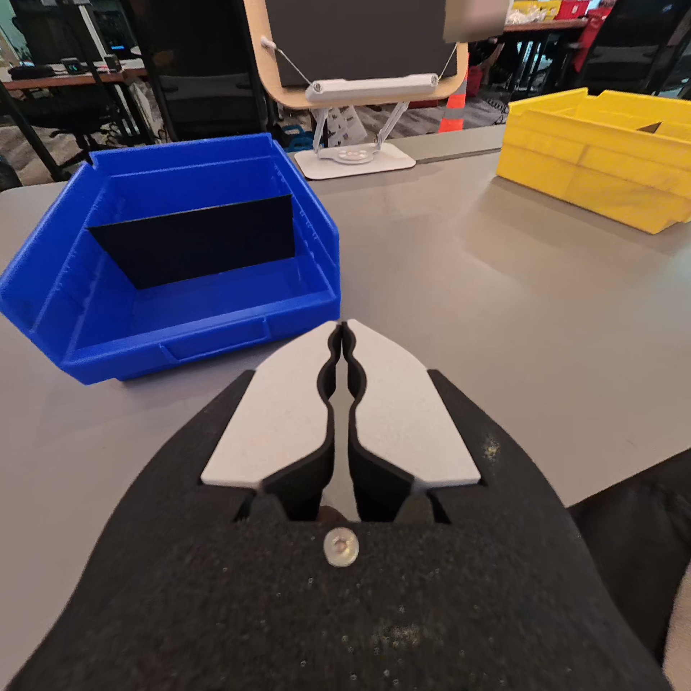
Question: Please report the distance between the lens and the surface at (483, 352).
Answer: 26.4 cm.

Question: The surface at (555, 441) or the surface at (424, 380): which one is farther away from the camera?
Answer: The surface at (555, 441).

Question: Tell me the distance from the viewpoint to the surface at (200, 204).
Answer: 40.3 cm.

